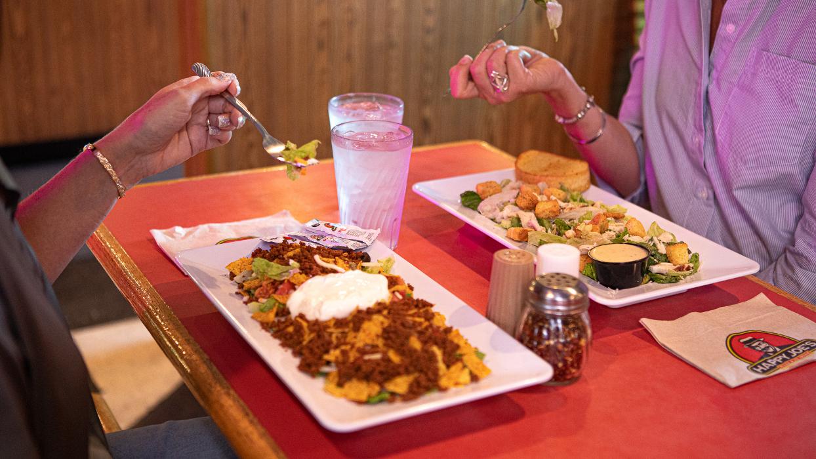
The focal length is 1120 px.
- the spot at 786,394 camera distance: 941mm
- farther from camera (the clear drinking glass at 372,174 vs the glass shaker of red pepper flakes at 557,324): the clear drinking glass
- nearest to cam (the silver fork at 241,107|the white rectangular platter at 347,412): the white rectangular platter
- range to the black dressing cup: 1041mm
- the spot at 254,376 observed depth: 947mm
